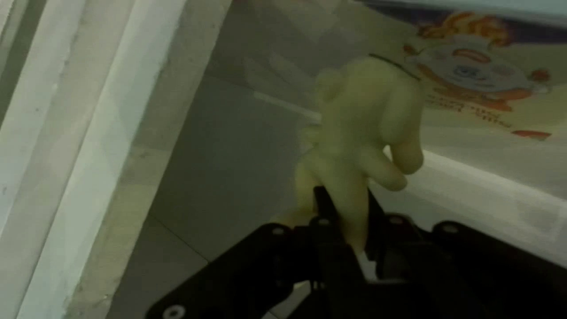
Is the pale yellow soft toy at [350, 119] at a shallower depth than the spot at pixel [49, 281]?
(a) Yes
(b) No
(a)
